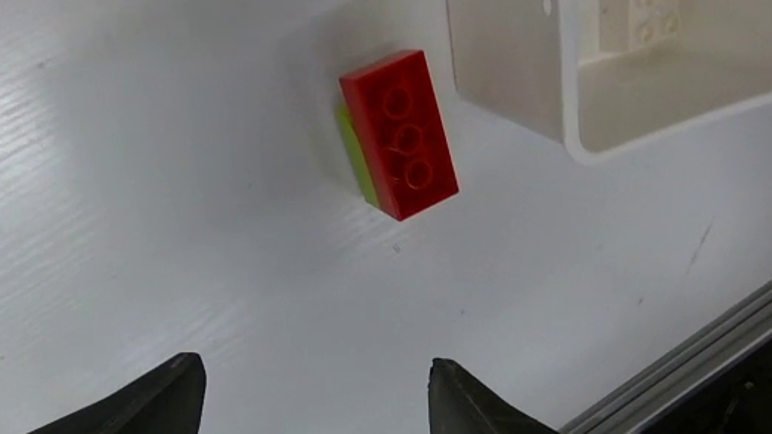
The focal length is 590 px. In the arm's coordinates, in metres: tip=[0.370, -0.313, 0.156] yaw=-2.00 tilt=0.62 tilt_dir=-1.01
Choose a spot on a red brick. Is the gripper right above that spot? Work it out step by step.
Red brick: pixel (399, 137)
Where the gripper would land: (210, 235)
Offset right in the image ≈ 0.075 m
Offset up in the image ≈ 0.045 m
Image right, in the arm's axes = (cos(yaw), sin(yaw)) = (cos(-2.00), sin(-2.00)) = (-0.416, -0.909)
Image up, in the arm's axes = (-sin(yaw), cos(yaw)) = (0.909, -0.416)
Move = offset right * image right + offset up * image up = 0.075 * (-0.416, -0.909) + 0.045 * (0.909, -0.416) = (0.010, -0.087) m
New position = tip + move = (0.370, -0.313) + (0.010, -0.087) = (0.380, -0.400) m
Length of the move = sqrt(0.010^2 + (-0.087)^2) = 0.088 m
Lined up (within 0.02 m)? 0.088 >= 0.02, so no
